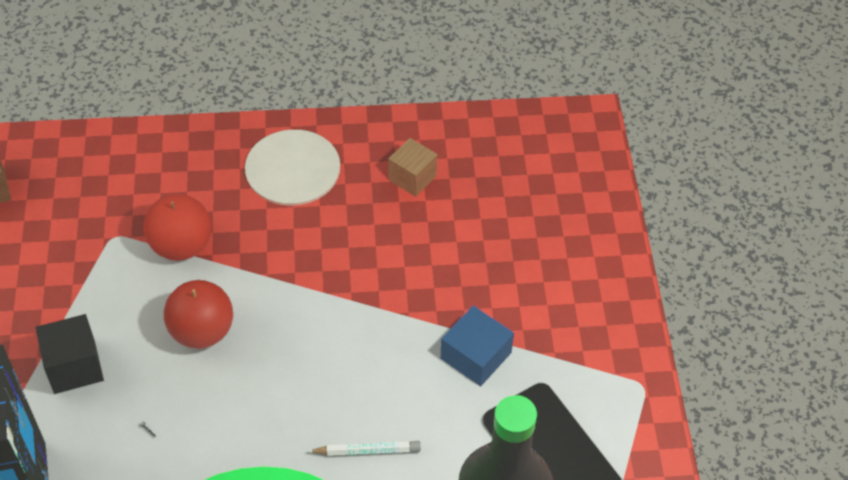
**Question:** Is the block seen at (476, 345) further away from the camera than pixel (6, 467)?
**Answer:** Yes

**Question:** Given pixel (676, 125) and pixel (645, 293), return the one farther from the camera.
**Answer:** Pixel (676, 125)

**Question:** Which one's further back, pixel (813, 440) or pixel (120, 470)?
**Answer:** Pixel (813, 440)

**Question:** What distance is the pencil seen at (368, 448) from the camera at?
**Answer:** 131 centimeters

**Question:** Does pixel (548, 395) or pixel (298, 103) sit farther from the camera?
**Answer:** Pixel (298, 103)

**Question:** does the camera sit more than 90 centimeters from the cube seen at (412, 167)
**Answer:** Yes

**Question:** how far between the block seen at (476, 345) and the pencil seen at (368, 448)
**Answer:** 15 centimeters

